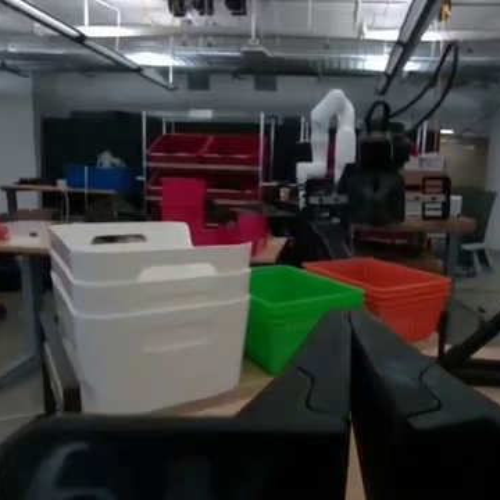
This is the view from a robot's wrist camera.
Is the gripper going to be short of the orange basket at pixel column 407, row 292 even after moving 80 cm in the direction it points? Return a boolean.
false
If the gripper moves 33 cm in the direction it points, is it still short of the white basket at pixel column 157, row 359, or not? Return a boolean.
false
Does reaching the white basket at pixel column 157, row 359 mean moving the hand left or right?
left
Is the orange basket at pixel column 407, row 292 left or right of the gripper, and by how much?
right 9.3 cm
